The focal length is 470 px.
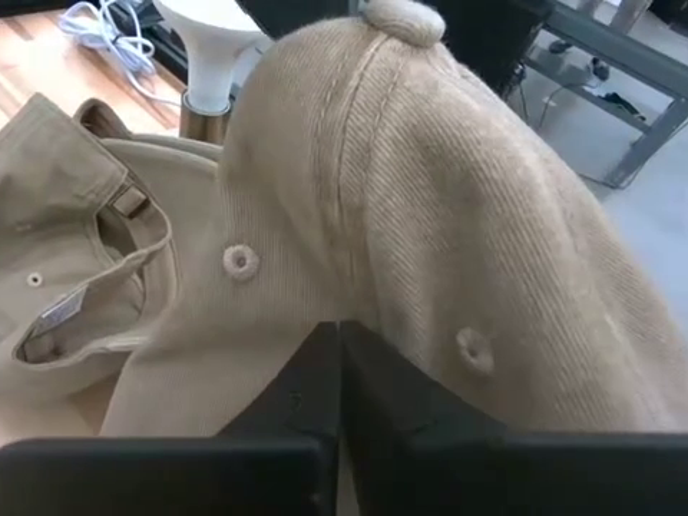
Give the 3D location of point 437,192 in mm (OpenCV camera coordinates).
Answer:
(20, -14, 102)

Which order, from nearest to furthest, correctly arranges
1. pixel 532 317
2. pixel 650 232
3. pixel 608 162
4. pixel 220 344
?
pixel 532 317 → pixel 220 344 → pixel 650 232 → pixel 608 162

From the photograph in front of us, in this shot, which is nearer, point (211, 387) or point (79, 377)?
point (211, 387)

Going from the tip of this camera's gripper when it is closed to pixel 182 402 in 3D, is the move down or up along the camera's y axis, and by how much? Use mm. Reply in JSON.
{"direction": "down", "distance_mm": 20}

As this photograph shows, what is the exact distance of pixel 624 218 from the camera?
223.5cm

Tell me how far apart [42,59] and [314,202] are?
51.0 cm

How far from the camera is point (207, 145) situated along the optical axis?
0.33 m

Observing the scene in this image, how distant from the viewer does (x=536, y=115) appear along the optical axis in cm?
263.1

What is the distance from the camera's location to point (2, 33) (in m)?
0.47

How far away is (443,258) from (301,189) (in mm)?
35

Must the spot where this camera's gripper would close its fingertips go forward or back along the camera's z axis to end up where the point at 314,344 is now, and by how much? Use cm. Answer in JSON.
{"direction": "back", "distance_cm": 2.1}

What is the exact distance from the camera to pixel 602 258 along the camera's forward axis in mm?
107

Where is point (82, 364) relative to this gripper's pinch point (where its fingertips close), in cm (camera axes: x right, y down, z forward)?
(-12.2, 3.1, 9.6)

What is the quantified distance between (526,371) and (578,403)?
11 mm

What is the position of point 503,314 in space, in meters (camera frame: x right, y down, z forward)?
(0.033, 0.012, 0.100)

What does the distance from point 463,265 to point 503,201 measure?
1.6 cm

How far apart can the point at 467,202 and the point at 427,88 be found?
0.087 ft

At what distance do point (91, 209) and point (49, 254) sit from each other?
3.7 cm

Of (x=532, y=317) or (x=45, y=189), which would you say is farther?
(x=45, y=189)

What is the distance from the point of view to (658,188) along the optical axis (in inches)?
98.92

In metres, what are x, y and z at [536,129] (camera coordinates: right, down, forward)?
(0.993, -0.667, 2.519)

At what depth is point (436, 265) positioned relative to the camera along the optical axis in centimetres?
10.5

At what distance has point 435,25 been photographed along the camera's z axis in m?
0.11

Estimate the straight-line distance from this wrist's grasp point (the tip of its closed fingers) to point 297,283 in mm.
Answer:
18

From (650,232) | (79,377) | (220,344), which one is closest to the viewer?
(220,344)

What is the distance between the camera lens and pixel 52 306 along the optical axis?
0.654 ft

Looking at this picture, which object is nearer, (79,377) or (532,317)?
(532,317)
